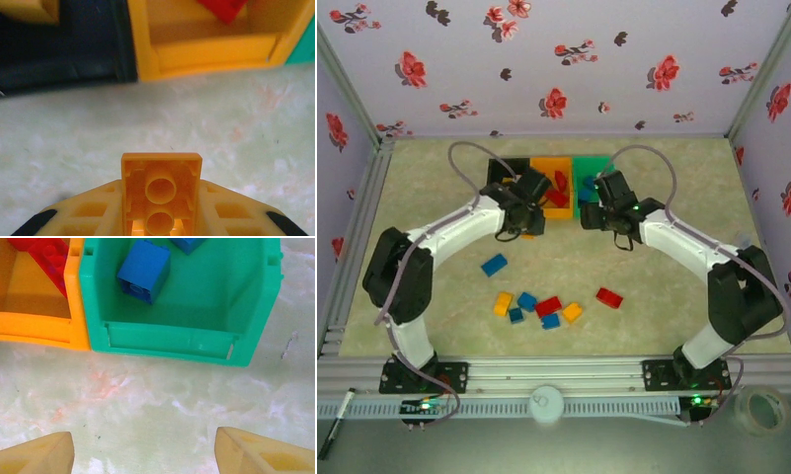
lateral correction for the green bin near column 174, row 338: Right 2.4 centimetres.
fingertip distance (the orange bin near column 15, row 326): 15.4 centimetres.
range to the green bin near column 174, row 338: 17.2 centimetres.
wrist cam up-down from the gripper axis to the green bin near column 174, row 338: Up 0.6 centimetres.
